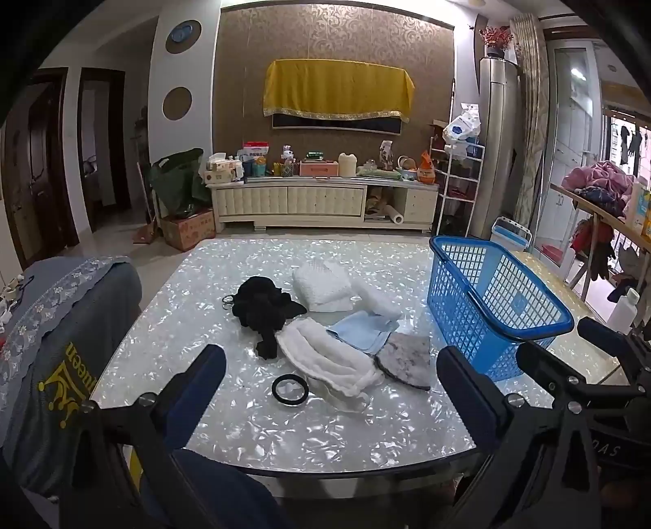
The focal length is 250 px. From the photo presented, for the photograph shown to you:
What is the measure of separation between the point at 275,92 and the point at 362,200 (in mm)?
1100

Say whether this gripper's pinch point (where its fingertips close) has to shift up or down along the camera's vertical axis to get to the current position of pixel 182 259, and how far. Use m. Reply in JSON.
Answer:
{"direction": "up", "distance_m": 0.119}

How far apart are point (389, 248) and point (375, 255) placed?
0.07 meters

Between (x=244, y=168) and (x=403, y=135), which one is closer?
(x=244, y=168)

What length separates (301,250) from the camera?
0.64 meters

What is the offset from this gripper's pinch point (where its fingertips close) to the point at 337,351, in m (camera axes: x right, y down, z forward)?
(0.012, 0.074, 0.200)

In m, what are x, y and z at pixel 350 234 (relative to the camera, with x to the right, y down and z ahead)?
(0.158, -0.275, 1.818)

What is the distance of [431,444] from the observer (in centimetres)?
22.7

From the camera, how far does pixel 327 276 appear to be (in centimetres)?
46.3

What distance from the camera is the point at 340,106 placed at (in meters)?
1.61

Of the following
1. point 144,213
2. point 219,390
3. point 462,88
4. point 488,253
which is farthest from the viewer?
point 144,213

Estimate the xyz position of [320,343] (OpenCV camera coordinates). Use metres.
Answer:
(-0.012, 0.101, 0.345)

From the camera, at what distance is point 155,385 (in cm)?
26.5

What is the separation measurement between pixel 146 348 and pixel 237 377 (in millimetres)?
178

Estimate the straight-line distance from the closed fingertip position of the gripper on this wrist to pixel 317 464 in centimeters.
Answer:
19.2

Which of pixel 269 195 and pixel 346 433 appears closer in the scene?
pixel 346 433

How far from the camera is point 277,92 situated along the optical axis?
151.6 cm

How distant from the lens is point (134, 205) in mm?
2485

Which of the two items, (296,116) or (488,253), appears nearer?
(488,253)

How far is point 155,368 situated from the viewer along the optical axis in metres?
0.29

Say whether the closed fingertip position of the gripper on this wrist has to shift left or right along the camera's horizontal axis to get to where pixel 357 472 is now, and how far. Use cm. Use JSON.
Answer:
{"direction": "right", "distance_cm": 3.0}

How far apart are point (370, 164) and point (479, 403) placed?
1.85 m

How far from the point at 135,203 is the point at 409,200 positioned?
3.32 m

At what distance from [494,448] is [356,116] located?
6.757ft

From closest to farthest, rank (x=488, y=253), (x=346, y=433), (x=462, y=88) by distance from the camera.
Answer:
(x=346, y=433)
(x=488, y=253)
(x=462, y=88)

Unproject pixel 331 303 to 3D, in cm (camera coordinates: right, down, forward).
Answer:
(0.5, 5.4, 42.5)

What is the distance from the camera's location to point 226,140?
68.61 inches
